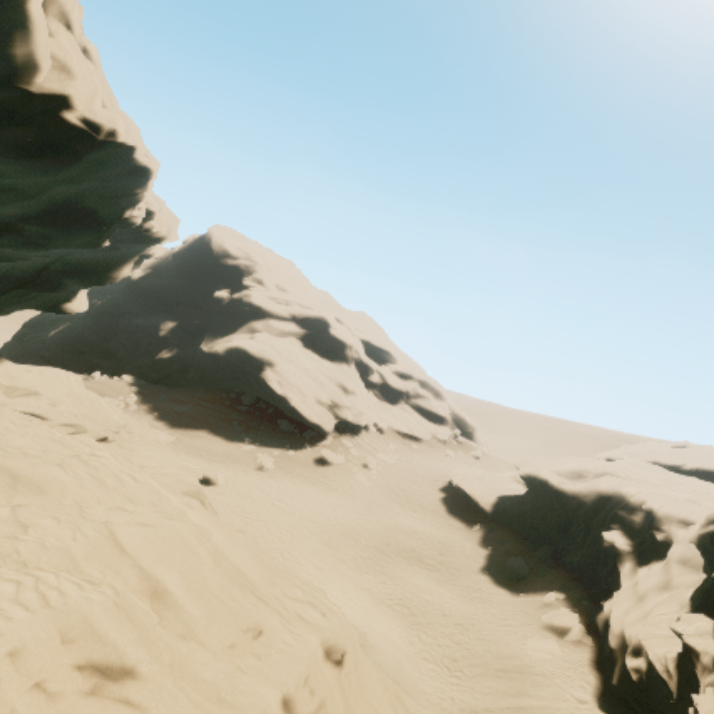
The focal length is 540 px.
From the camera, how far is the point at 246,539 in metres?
10.9

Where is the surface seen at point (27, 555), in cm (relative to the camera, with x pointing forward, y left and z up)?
(783, 434, -262)

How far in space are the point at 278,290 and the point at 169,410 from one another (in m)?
21.7

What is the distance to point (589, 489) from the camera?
33002 mm

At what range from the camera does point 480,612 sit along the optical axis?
28.0 metres

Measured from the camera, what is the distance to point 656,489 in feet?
106

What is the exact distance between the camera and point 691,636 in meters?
15.2

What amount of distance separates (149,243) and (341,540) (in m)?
19.5

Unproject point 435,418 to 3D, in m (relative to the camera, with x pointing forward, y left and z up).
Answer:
(64.01, -9.72, -7.22)

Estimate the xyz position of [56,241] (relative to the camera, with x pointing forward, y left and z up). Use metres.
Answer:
(15.72, 8.33, 3.30)

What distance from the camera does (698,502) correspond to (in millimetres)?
29070

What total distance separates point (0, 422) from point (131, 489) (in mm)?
3732

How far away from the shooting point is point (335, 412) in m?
51.0

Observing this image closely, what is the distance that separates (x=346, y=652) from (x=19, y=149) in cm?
1029

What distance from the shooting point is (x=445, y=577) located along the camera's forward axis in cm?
3152

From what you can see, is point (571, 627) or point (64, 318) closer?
point (571, 627)

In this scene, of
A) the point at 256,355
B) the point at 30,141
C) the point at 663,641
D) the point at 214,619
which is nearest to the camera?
the point at 214,619

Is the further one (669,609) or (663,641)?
(669,609)

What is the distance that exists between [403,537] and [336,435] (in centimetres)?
1595

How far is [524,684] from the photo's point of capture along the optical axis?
2207 centimetres

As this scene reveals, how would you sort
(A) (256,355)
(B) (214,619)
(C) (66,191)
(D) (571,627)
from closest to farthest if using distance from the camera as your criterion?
(B) (214,619), (C) (66,191), (D) (571,627), (A) (256,355)

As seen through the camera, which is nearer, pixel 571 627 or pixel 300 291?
pixel 571 627

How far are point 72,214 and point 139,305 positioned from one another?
5204 cm
